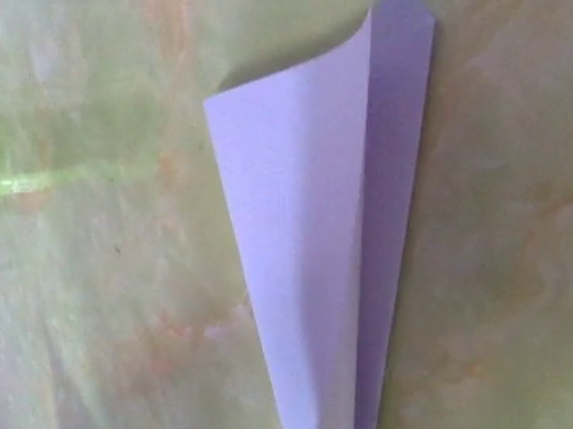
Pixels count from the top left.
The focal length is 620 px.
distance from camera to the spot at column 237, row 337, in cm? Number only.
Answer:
20.5
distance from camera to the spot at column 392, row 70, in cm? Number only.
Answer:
12.7
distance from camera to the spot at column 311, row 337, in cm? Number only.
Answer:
17.1
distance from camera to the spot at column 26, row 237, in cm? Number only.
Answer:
37.7
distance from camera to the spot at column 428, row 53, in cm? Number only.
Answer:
11.9
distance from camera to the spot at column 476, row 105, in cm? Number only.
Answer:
11.4
